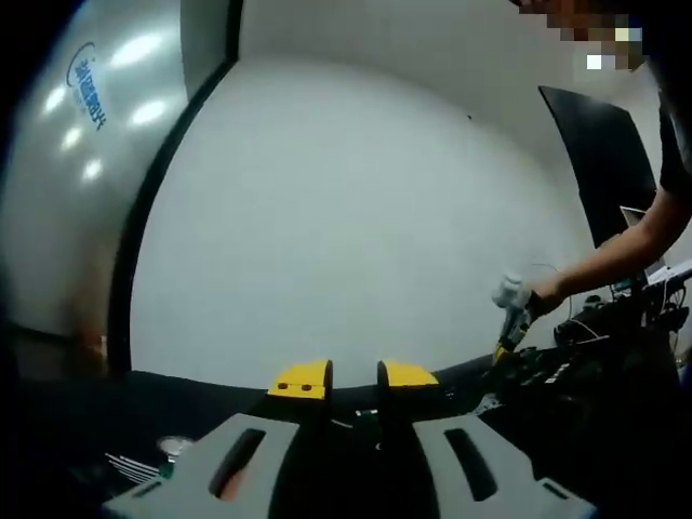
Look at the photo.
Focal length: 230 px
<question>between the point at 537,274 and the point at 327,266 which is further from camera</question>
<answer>The point at 537,274</answer>
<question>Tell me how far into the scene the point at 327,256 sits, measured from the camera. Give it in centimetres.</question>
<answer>Approx. 64.1cm</answer>
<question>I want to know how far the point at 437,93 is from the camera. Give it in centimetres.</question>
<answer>Approx. 124.4cm</answer>
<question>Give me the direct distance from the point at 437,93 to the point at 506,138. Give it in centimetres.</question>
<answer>Approx. 71.2cm</answer>
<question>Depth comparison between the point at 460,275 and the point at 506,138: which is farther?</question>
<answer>The point at 506,138</answer>
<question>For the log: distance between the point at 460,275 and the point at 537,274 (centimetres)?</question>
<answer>Approx. 68.9cm</answer>
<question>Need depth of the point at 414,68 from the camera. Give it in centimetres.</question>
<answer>Approx. 109.1cm</answer>
